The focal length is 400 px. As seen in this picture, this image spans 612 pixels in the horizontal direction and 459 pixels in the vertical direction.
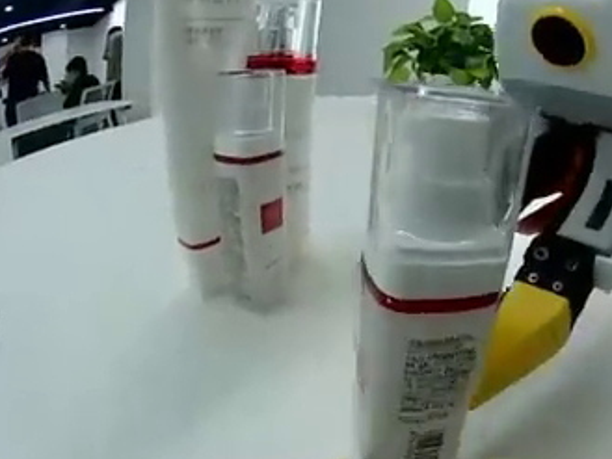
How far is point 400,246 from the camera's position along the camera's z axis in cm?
7.0

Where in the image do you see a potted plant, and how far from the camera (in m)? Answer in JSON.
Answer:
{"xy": [441, 41], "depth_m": 0.974}

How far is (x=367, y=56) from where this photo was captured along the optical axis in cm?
263.9

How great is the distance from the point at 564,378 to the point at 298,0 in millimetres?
246

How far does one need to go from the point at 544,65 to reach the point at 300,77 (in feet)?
0.429

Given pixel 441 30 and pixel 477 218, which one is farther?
pixel 441 30

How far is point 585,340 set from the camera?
0.550ft

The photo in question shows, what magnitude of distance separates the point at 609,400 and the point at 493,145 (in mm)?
153

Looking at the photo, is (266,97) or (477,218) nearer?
(477,218)

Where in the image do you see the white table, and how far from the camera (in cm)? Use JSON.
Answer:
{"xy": [79, 355], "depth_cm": 17.4}

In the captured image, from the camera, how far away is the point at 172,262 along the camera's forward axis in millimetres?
259

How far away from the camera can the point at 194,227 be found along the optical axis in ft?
0.678

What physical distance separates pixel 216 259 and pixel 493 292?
168mm

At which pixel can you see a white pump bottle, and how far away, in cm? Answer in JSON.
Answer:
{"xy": [423, 303], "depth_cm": 7.2}

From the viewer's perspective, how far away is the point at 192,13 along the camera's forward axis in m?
0.164

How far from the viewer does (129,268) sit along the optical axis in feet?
0.835

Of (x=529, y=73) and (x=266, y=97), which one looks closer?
(x=529, y=73)

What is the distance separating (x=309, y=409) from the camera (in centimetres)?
14.4

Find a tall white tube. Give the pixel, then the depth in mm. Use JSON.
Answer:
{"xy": [196, 75], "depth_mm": 176}

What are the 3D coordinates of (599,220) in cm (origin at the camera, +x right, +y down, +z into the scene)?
(10.1, -0.7, 10.9)

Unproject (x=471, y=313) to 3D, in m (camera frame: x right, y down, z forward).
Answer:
(0.033, 0.017, 0.073)
